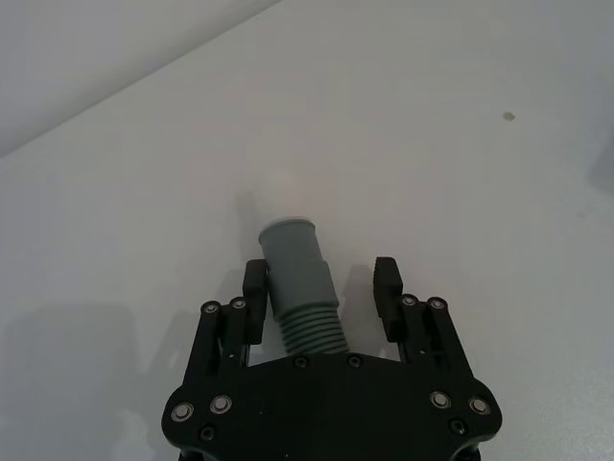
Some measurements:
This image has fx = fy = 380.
distant one of the spot at (165, 270), the spot at (440, 293): spot at (165, 270)
viewer distance to the spot at (560, 119) (inches): 8.6
depth reading for the spot at (586, 56) (inches): 9.4
Distance (the spot at (165, 270), the spot at (206, 263)) (inches): 0.9
